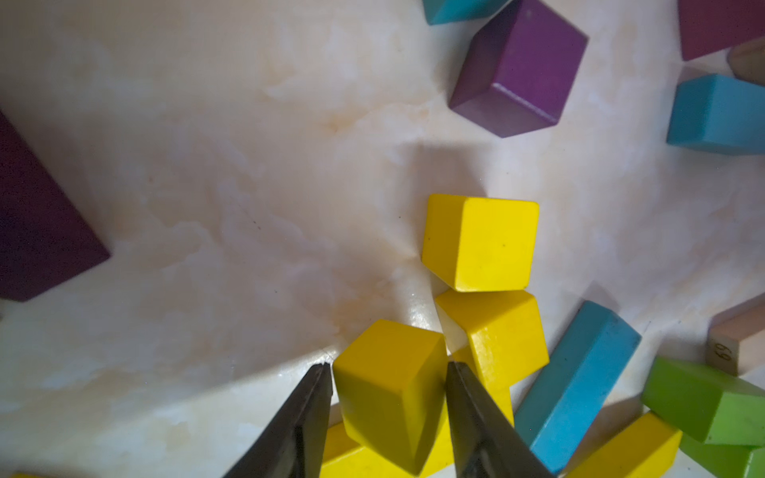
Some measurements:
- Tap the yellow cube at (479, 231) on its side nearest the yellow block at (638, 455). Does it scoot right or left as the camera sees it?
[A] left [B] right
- A
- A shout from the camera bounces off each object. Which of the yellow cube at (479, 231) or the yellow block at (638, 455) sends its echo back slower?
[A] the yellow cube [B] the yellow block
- B
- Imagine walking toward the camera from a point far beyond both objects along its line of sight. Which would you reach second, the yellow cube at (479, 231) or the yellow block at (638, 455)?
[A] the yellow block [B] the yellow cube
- B
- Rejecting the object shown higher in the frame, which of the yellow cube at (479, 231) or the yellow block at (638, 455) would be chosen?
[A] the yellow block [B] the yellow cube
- A
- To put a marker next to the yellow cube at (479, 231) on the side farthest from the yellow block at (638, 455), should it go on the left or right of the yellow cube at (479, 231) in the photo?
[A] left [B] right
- A
